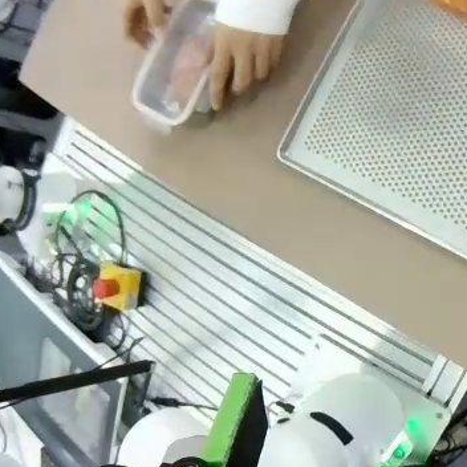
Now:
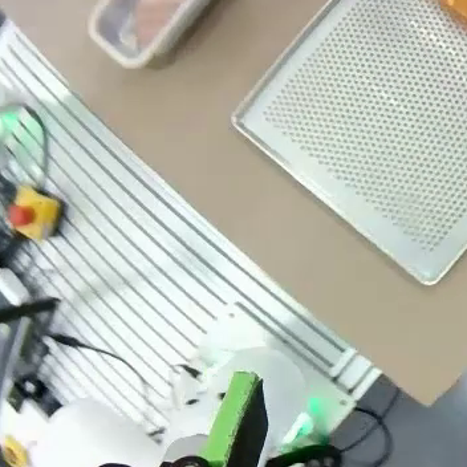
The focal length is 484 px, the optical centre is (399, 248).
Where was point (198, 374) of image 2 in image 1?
[292, 408]
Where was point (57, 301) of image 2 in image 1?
[152, 364]
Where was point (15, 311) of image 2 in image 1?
[107, 371]
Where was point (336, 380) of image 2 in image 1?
[429, 394]
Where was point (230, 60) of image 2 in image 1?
[266, 104]
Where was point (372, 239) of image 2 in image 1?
[424, 235]
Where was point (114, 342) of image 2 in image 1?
[212, 396]
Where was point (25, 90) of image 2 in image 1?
[93, 178]
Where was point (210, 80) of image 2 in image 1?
[252, 126]
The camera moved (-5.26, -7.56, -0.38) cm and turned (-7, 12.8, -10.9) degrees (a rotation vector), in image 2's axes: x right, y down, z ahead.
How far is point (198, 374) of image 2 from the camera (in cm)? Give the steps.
Match in image 1: (292, 408)
Lens distortion: too large to triangulate
Depth by eye ≈ 65.7 cm
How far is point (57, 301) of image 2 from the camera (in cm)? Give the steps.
Match in image 1: (152, 364)
Lens distortion: too large to triangulate
Depth by eye ≈ 67.0 cm
